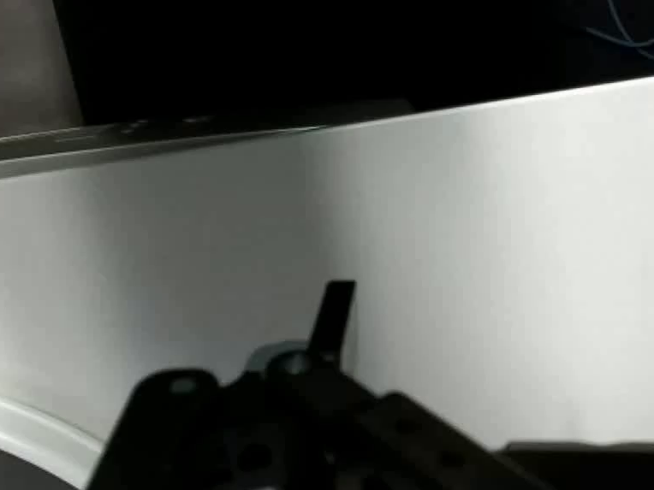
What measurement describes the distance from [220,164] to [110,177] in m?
0.058

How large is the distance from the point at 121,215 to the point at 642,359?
31.9 cm

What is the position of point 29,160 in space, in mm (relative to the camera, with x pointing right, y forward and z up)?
(-167, 382, 48)

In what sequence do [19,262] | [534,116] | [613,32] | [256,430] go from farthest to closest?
[613,32], [19,262], [534,116], [256,430]

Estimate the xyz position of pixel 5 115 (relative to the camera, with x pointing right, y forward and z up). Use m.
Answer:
(-0.606, 1.284, 0.247)

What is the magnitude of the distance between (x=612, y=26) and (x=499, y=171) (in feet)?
3.012

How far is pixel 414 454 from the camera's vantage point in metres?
0.084

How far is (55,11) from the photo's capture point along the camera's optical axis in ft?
4.008

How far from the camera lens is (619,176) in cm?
34.8

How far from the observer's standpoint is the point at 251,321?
0.371m

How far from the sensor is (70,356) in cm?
37.8

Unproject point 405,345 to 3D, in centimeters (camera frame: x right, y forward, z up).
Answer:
(4.7, 37.3, -6.0)

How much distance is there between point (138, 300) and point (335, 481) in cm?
29.2

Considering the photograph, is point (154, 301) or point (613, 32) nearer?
point (154, 301)

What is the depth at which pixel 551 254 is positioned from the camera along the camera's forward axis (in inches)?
14.14

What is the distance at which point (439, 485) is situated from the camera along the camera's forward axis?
0.079m

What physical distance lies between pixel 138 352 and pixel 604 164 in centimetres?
29.0

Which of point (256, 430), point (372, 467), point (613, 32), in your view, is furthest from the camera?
point (613, 32)

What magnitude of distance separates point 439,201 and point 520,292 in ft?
0.245

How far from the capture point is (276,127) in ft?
1.247

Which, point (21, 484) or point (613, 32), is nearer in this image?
point (21, 484)

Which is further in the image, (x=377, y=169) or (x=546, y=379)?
(x=546, y=379)

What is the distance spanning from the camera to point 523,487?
7.4 cm
